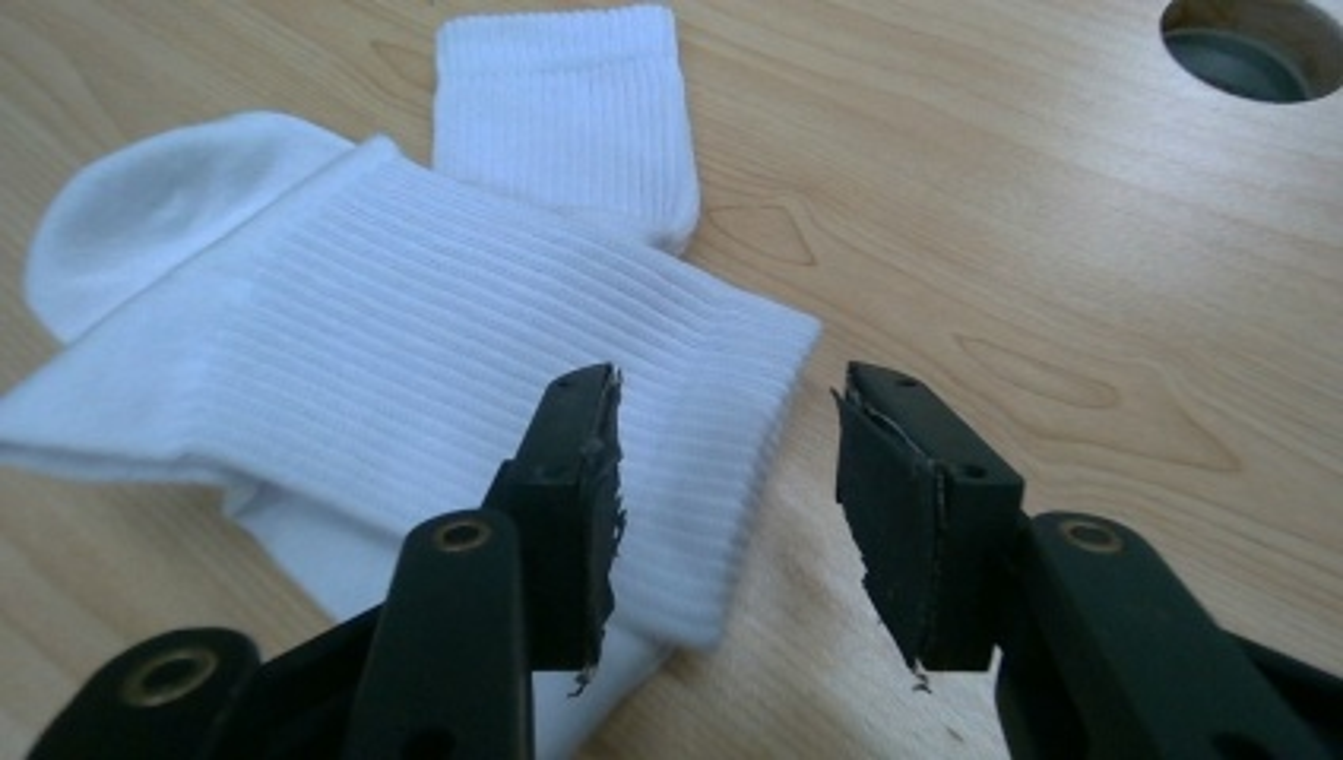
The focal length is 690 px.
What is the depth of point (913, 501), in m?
0.077
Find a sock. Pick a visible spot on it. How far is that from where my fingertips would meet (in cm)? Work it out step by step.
Where the fingertips would meet: pixel (724, 419), depth: about 11.2 cm
Sock: pixel (562, 121), depth: about 19.0 cm
Ahead = object depth - fingertip depth = 19.0 - 11.2 = 7.8 cm
Right of the fingertips: about -3.9 cm
Down from the fingertips: about -7.8 cm
Distance = sqrt(ahead^2 + right^2 + down^2) = sqrt(7.8^2 + (-3.9)^2 + (-7.8)^2) = 11.7 cm
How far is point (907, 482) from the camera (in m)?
0.079
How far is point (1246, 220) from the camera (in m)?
0.170
